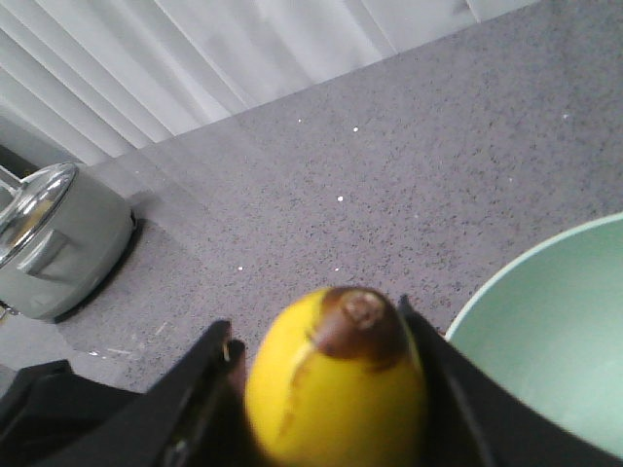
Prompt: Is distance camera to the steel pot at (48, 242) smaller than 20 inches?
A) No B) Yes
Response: A

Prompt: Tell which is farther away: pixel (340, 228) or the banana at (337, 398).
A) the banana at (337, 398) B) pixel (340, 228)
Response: B

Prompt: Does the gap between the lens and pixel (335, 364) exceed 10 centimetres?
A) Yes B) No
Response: B

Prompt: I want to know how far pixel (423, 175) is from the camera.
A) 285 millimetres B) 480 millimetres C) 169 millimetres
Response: B

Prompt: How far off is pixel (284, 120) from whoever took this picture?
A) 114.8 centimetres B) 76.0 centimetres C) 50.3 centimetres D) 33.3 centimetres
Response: B

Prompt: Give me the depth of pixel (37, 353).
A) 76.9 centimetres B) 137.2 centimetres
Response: A

